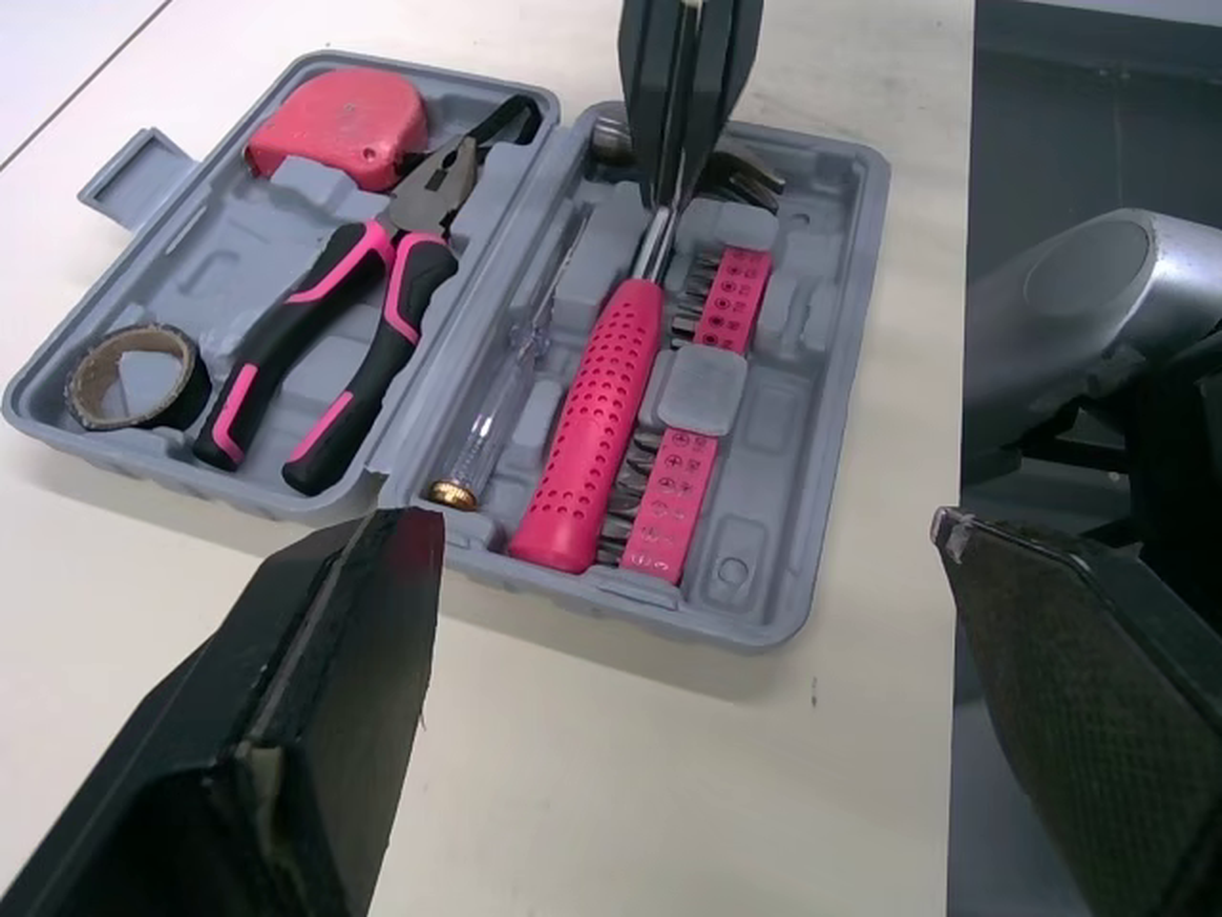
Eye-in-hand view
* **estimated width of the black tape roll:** 1.6 in
